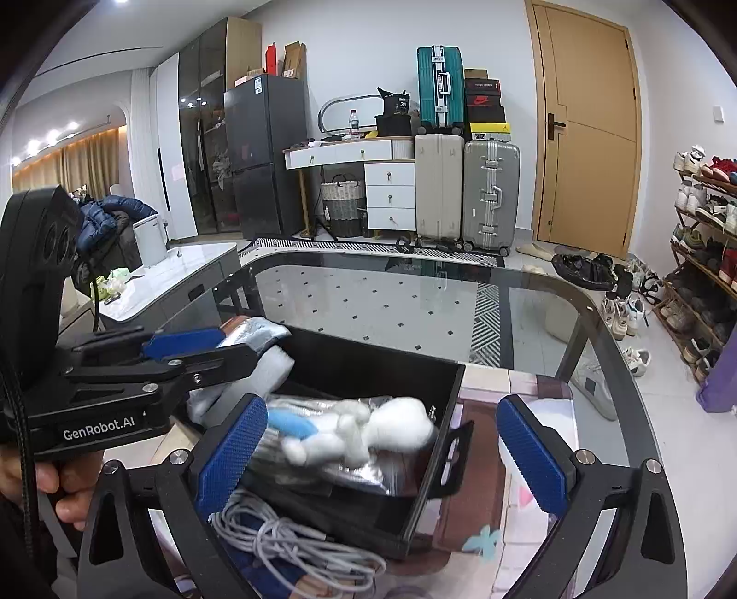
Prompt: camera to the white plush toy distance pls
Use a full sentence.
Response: The distance between the lens and the white plush toy is 14.5 centimetres.

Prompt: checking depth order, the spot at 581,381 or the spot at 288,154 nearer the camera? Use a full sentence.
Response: Of the spot at 581,381 and the spot at 288,154, the camera is closer to the spot at 581,381.

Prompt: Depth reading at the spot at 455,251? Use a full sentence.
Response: Looking through the camera, the spot at 455,251 is about 175.6 centimetres away.

